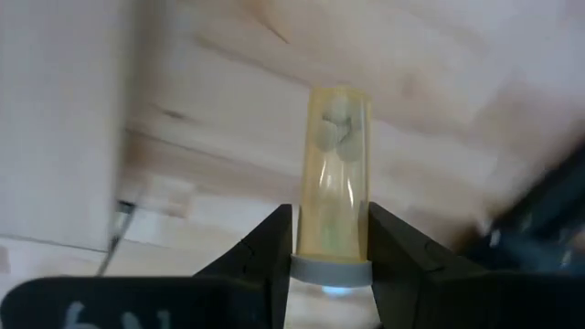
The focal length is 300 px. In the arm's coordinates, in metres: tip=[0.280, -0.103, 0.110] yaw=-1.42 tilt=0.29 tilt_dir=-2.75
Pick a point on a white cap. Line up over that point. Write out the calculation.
White cap: pixel (331, 271)
Going straight down, the gripper lands at: (325, 215)
Offset right in the picture ≈ -0.003 m
Offset up in the picture ≈ 0.008 m, ignoring height (the point only appears below the landing spot because of the viewpoint)
Picture right, in the arm's axes = (cos(yaw), sin(yaw)) = (cos(-1.42), sin(-1.42)) = (0.150, -0.989)
Picture up, in the arm's axes = (-sin(yaw), cos(yaw)) = (0.989, 0.150)
Move = offset right × picture right + offset up × picture up = -0.003 × (0.150, -0.989) + 0.008 × (0.989, 0.150) = (0.007, 0.004) m
Target = tip + move = (0.280, -0.103) + (0.007, 0.004) = (0.287, -0.099) m
Length of the move = √(0.007² + 0.004²) = 0.008 m
Lined up already (within 0.02 m)? 0.008 < 0.02, so yes
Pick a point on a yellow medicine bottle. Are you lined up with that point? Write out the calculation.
Yellow medicine bottle: pixel (334, 164)
Going straight down, the gripper lands at: (325, 215)
Offset right in the picture ≈ 0.001 m
Offset up in the picture ≈ 0.024 m
Picture right, in the arm's axes = (cos(yaw), sin(yaw)) = (cos(-1.42), sin(-1.42)) = (0.150, -0.989)
Picture up, in the arm's axes = (-sin(yaw), cos(yaw)) = (0.989, 0.150)
Move = offset right × picture right + offset up × picture up = 0.001 × (0.150, -0.989) + 0.024 × (0.989, 0.150) = (0.024, 0.003) m
Target = tip + move = (0.280, -0.103) + (0.024, 0.003) = (0.304, -0.100) m
Length of the move = √(0.024² + 0.003²) = 0.024 m
Lined up (within 0.02 m)? 0.024 ≥ 0.02, so no
